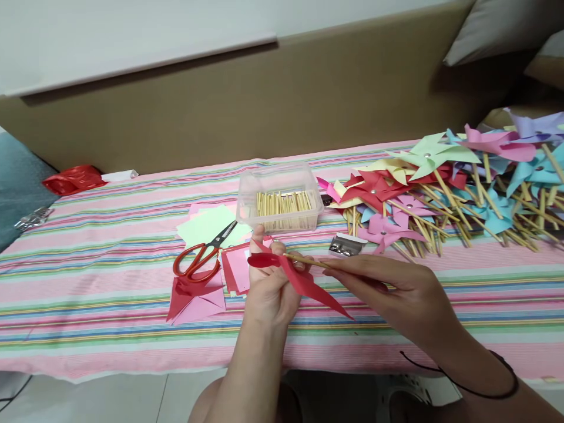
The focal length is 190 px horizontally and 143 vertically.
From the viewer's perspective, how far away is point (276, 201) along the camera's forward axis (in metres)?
0.490

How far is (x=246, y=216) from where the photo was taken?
0.458 metres

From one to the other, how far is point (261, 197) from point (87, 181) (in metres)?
0.707

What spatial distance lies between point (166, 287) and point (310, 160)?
1.970 ft

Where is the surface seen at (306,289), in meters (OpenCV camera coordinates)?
(0.018, 0.076, 0.140)

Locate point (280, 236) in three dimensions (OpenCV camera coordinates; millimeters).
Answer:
(-5, 78, 438)

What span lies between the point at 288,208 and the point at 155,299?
1.209 feet

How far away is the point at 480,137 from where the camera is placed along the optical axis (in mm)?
313

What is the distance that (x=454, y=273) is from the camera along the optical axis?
0.340 metres

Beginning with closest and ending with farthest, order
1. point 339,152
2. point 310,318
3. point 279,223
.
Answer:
point 310,318 → point 279,223 → point 339,152

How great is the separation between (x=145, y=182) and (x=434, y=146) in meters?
0.816

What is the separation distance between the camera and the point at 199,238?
42.7 centimetres

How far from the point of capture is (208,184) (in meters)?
0.597

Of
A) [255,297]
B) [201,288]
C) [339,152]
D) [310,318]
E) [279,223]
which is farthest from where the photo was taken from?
[339,152]

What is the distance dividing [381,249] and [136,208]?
26.60 inches

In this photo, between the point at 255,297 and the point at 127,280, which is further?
the point at 127,280

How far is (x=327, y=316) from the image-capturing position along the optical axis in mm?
301

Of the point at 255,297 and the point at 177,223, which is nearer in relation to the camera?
the point at 255,297

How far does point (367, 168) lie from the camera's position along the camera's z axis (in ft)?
1.311

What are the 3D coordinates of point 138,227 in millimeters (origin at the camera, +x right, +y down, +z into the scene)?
(-392, 59, 480)

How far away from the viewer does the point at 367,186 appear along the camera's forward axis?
1.248 feet

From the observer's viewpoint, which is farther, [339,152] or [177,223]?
[339,152]

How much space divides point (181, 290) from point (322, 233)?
0.307 m
